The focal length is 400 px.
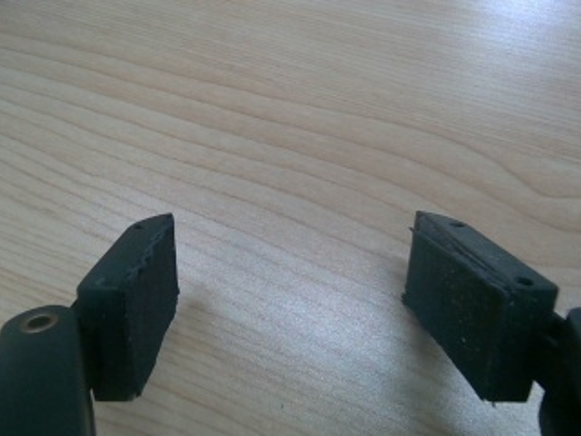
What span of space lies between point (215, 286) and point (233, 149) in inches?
2.00

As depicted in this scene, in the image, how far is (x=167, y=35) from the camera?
175 millimetres

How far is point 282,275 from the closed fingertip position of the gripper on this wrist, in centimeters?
1.0

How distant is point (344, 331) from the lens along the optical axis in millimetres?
105

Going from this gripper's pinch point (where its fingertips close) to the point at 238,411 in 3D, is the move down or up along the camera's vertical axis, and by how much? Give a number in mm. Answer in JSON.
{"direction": "down", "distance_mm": 41}

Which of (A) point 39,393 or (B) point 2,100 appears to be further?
(B) point 2,100

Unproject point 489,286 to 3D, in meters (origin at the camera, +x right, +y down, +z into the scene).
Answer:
(0.032, 0.011, 0.067)

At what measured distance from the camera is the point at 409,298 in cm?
10.6

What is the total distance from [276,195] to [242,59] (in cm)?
7.1

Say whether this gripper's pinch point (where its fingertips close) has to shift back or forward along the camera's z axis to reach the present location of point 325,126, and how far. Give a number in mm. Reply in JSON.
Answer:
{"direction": "forward", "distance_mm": 30}

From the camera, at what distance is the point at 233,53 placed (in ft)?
0.544

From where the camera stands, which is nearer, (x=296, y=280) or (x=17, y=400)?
(x=17, y=400)

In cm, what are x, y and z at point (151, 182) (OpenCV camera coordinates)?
(-4.8, -1.2, 13.2)

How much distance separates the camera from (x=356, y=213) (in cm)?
12.3

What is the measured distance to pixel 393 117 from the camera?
0.471ft

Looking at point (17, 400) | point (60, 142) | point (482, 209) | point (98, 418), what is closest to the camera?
point (17, 400)

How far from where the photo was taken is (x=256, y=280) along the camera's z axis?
11.3 centimetres

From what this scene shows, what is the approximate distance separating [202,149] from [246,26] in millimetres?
73

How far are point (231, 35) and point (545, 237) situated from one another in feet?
0.466

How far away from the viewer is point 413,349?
10.2cm

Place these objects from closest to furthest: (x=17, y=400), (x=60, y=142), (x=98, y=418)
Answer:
(x=17, y=400) < (x=98, y=418) < (x=60, y=142)

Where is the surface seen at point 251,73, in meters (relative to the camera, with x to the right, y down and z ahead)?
(-0.016, -0.059, 0.159)

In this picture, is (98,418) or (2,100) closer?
(98,418)

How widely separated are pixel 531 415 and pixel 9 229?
155 millimetres

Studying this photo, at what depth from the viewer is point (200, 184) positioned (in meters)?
0.131

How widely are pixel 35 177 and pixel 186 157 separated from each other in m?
0.055

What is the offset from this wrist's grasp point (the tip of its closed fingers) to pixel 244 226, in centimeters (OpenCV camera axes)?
(-1.4, -0.4, 0.9)
